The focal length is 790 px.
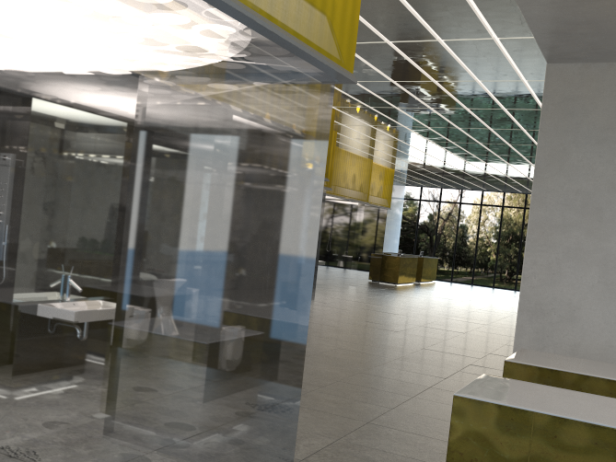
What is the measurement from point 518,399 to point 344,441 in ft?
8.88

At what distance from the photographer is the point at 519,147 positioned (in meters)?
28.9

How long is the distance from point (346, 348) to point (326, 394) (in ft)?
17.1

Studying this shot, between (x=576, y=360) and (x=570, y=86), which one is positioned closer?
(x=576, y=360)

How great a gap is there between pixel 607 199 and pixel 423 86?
21.8ft

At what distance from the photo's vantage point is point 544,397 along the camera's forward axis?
7995 millimetres

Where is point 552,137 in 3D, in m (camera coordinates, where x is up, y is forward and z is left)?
(1.42, 13.19, -3.58)

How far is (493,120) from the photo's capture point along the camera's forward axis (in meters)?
23.1

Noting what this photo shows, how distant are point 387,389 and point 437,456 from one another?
12.2 feet

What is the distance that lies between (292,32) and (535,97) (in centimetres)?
1433

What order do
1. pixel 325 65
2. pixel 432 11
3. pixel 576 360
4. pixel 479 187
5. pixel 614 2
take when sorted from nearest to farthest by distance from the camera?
1. pixel 325 65
2. pixel 614 2
3. pixel 576 360
4. pixel 432 11
5. pixel 479 187

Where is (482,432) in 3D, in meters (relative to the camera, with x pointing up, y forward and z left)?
(-1.75, 7.40, -1.45)

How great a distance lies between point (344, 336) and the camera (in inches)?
766

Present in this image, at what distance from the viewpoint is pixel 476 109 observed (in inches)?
843

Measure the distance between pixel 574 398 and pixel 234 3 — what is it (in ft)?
16.8

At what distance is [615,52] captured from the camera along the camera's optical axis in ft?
40.5

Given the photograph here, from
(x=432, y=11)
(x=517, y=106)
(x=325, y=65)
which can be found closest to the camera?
(x=325, y=65)

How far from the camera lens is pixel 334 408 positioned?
37.6 feet

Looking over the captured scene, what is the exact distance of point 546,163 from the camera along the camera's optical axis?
43.3 feet

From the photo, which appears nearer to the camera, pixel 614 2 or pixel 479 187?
pixel 614 2

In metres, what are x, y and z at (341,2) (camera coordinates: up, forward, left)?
(1.99, 7.11, -0.27)

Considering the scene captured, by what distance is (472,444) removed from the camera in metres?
7.42

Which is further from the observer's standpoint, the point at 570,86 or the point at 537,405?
the point at 570,86
